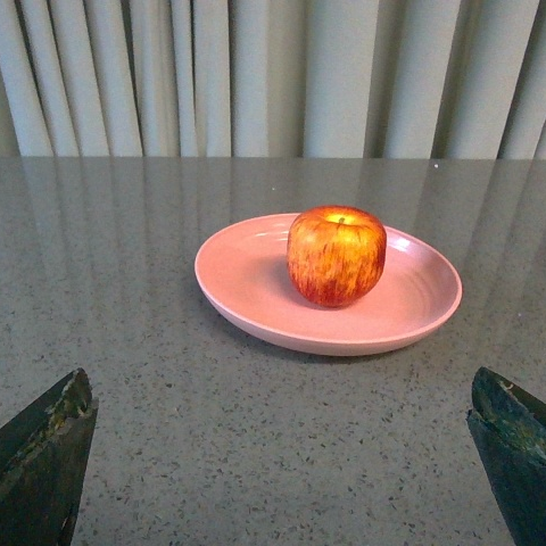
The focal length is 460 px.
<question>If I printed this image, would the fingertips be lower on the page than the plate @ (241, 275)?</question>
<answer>Yes.</answer>
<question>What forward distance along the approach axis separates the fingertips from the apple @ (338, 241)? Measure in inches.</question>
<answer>It's 7.4 in.</answer>
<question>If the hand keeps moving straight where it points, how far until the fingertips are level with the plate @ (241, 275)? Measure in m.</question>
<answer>About 0.241 m along the axis.</answer>
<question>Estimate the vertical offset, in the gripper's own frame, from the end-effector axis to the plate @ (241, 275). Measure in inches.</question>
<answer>The gripper should go 4.4 in down.</answer>
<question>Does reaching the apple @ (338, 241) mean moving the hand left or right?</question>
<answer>Right, that's it.</answer>
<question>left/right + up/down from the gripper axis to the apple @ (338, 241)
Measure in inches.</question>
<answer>Move 2.3 in right and 2.2 in down.</answer>
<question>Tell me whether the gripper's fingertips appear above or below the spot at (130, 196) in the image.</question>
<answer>The gripper's fingertips appear below the spot at (130, 196) in the image.</answer>
